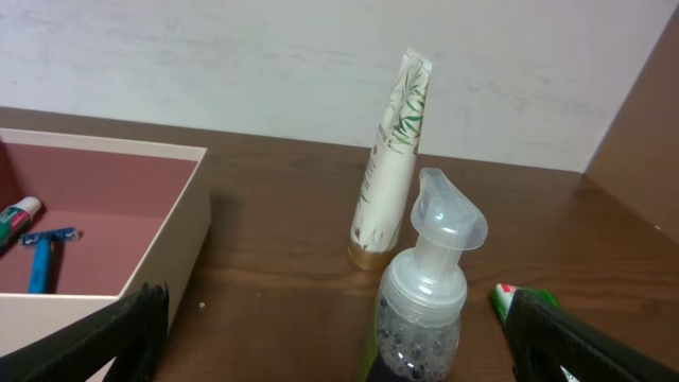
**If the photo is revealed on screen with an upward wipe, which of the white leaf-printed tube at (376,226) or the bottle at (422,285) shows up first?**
The bottle.

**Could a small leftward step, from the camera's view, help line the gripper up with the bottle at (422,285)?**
No.

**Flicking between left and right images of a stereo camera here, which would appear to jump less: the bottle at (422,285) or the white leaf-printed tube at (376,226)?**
The white leaf-printed tube.

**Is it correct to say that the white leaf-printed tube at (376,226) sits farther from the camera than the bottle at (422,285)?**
Yes.

